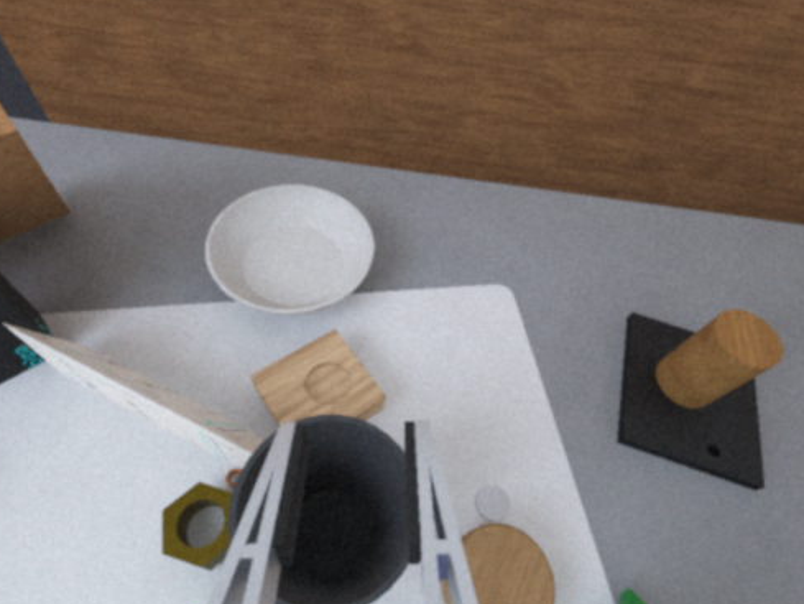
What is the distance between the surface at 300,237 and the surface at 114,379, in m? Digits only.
0.178
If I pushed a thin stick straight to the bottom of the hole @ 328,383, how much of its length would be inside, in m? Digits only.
0.005
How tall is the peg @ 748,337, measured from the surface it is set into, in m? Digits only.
0.064
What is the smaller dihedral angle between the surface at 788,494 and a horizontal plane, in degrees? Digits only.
0
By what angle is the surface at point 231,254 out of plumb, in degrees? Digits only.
48
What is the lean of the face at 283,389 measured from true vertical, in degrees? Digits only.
90
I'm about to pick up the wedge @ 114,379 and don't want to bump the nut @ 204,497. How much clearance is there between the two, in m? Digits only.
0.015
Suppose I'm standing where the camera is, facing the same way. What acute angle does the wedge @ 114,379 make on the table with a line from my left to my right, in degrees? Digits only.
25
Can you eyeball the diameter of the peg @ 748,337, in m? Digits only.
0.042
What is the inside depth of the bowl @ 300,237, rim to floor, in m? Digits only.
0.024
